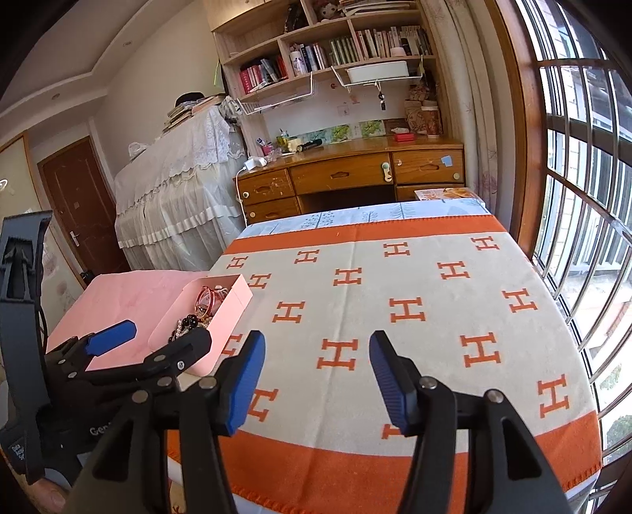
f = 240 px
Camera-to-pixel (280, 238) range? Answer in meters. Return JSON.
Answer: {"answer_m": 0.578}
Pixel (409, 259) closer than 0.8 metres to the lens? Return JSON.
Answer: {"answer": true}
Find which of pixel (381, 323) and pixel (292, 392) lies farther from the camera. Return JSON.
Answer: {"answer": "pixel (381, 323)"}
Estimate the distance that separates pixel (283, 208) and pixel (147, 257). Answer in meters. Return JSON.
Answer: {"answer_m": 1.350}
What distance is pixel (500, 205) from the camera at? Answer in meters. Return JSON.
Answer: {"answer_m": 0.812}
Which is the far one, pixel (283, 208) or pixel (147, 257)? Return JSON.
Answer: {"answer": "pixel (147, 257)"}
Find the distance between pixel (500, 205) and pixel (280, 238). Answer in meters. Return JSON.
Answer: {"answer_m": 0.952}
